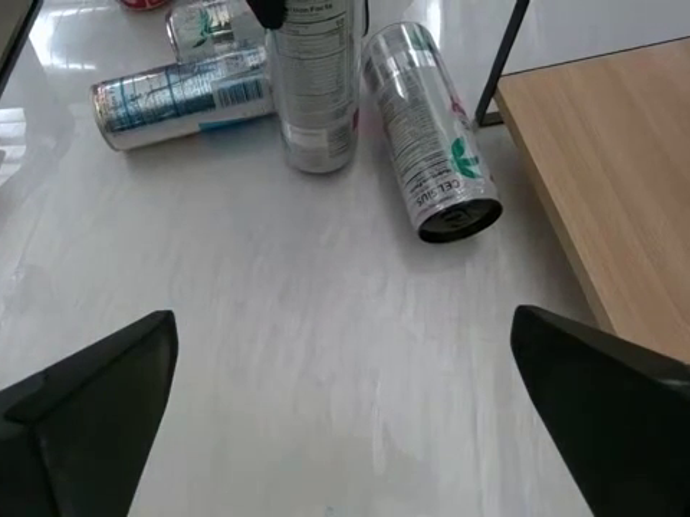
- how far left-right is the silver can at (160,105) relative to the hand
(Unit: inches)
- For the fingers to line up with the silver can at (160,105), the hand should shift 4.4 inches to the left.
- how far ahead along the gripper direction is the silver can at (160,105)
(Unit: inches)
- Projected onto the approach axis, the distance from the fingertips to the silver can at (160,105) comes to 10.3 inches.
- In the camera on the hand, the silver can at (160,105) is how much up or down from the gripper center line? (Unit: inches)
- In the gripper frame, the vertical correction needed to align with the silver can at (160,105) is 1.6 inches up.
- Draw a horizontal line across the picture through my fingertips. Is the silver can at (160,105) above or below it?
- The silver can at (160,105) appears above the fingertips in the picture.
